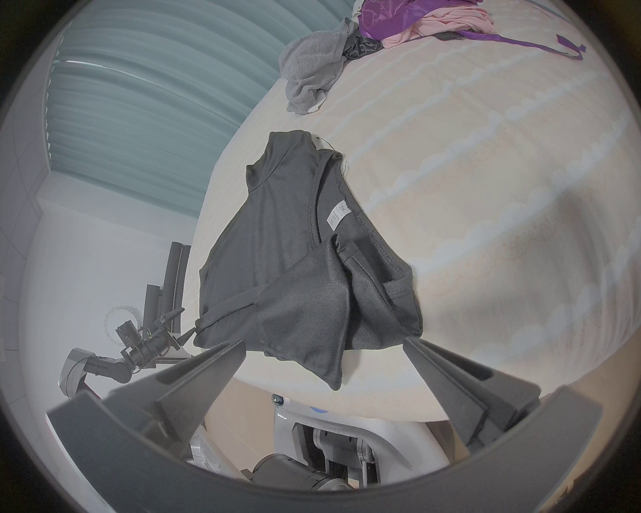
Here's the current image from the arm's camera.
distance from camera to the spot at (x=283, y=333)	17.5 cm.
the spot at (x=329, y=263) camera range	14.2 cm.
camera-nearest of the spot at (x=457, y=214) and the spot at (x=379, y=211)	The spot at (x=457, y=214).
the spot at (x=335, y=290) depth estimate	13.8 cm.
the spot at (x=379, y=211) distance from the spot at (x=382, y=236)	2.6 cm.
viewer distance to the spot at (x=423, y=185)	13.1 cm.
